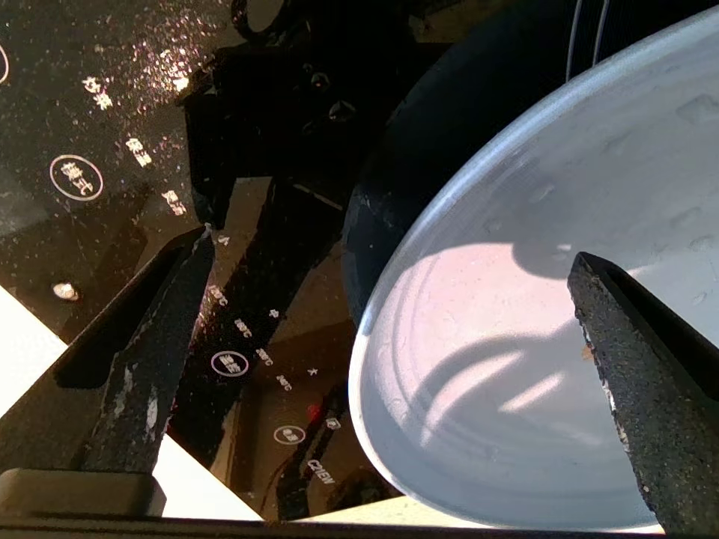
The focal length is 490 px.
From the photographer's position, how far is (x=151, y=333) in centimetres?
8.7

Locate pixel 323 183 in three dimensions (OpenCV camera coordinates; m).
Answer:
(-0.009, -0.022, 0.125)

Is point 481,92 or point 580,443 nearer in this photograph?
point 481,92

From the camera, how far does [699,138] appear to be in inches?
4.87

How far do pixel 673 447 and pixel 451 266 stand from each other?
75 millimetres

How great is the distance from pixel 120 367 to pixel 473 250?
97 millimetres

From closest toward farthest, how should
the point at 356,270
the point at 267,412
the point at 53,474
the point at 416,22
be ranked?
the point at 53,474
the point at 416,22
the point at 356,270
the point at 267,412

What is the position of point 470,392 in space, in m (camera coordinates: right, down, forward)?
(0.041, 0.046, 0.182)

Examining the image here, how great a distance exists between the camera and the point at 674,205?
138 mm

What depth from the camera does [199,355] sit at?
16.2cm

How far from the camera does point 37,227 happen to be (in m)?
0.13

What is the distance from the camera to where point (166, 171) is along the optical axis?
0.390ft

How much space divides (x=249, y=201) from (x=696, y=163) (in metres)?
0.12

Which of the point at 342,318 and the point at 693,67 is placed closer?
the point at 693,67

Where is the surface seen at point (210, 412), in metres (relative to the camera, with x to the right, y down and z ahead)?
(-0.057, 0.054, 0.184)

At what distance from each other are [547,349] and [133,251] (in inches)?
5.46

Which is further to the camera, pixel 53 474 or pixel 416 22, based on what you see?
pixel 416 22

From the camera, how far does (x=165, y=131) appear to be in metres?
0.11

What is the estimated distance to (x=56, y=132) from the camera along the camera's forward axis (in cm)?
11.0

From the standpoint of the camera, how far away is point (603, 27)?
10.7 centimetres

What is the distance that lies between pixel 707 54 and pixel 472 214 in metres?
0.06

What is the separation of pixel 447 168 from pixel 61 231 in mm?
103

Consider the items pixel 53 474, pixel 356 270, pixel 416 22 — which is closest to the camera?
pixel 53 474
